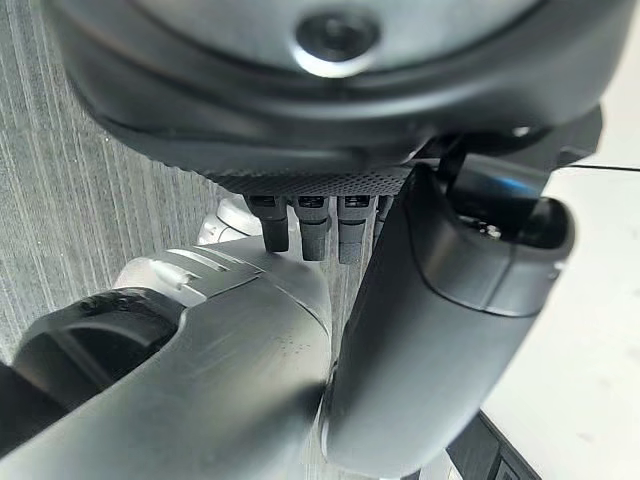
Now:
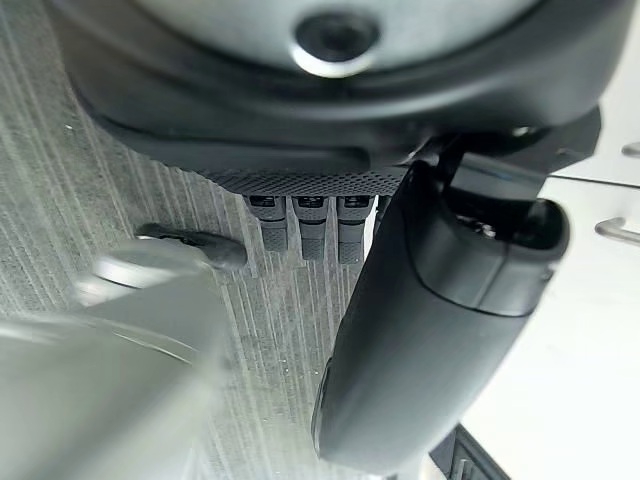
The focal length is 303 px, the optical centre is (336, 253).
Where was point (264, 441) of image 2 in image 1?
hidden
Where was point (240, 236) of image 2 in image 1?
hidden
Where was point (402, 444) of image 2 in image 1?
on the gripper
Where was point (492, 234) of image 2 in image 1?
on the gripper
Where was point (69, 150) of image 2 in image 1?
hidden
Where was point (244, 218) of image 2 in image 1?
hidden
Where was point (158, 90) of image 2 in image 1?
on the gripper
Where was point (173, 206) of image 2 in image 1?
hidden
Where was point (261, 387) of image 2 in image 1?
hidden
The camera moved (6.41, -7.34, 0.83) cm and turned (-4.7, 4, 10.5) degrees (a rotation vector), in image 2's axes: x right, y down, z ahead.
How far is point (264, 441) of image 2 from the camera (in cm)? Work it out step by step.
In image 1: hidden, so can't triangulate
Depth ≈ 87.3 cm
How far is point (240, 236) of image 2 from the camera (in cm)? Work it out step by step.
In image 1: hidden, so can't triangulate
Depth ≈ 60.0 cm
